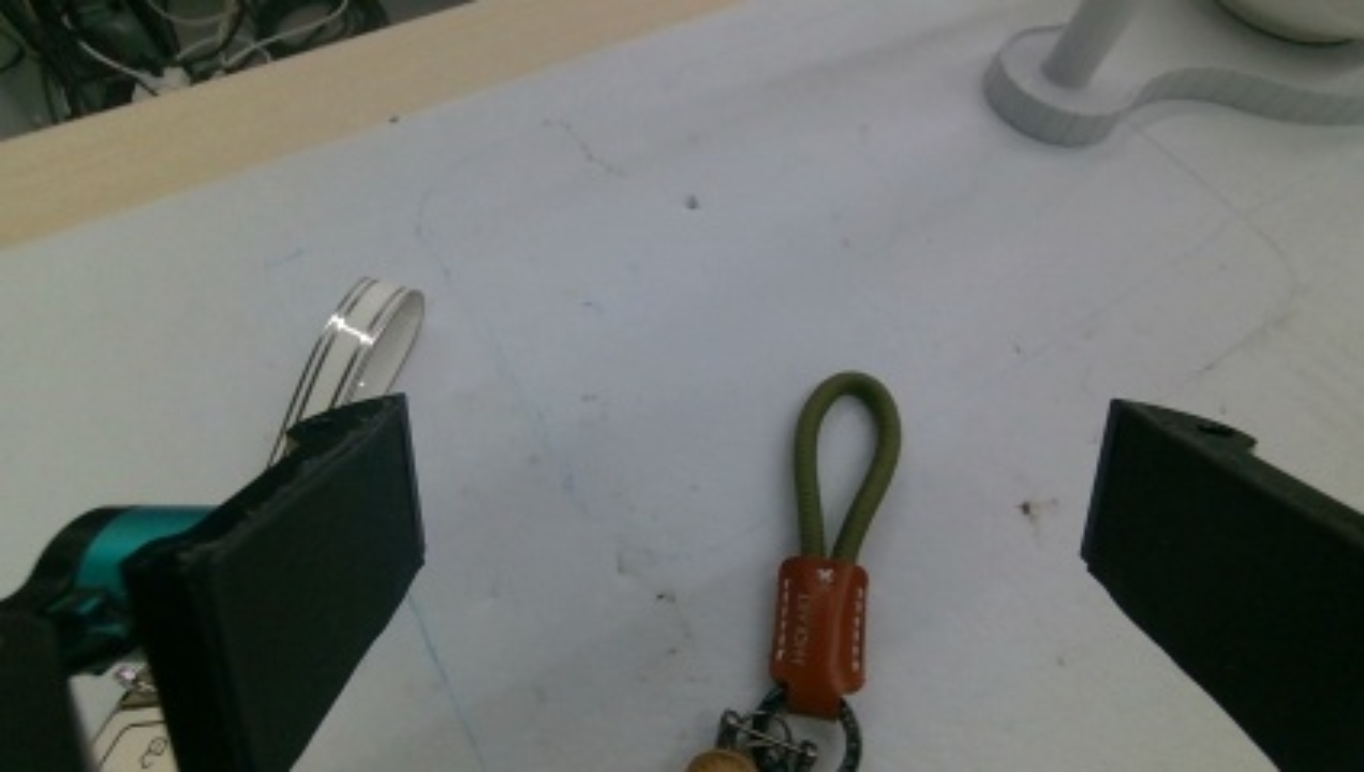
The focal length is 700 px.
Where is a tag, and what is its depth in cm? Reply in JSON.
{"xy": [821, 587], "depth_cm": 18.6}
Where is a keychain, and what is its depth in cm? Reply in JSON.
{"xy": [815, 667], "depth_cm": 17.7}
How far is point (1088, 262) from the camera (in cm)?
26.3
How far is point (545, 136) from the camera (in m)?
0.28
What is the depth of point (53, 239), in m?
0.24
